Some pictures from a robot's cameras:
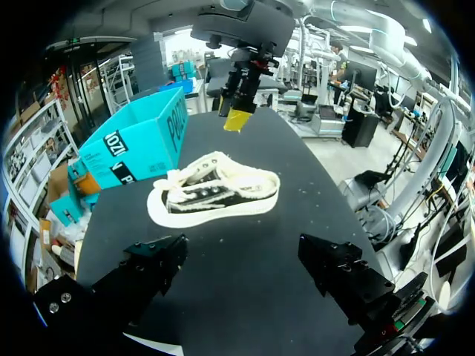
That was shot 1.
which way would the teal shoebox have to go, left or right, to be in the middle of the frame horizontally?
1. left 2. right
2
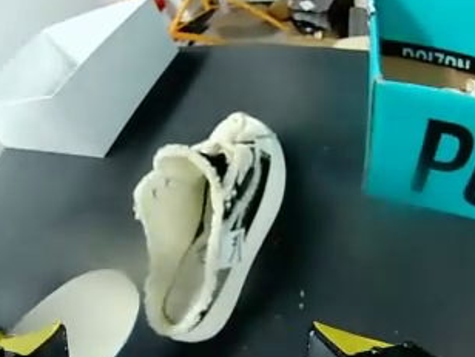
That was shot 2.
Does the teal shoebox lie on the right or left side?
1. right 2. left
1
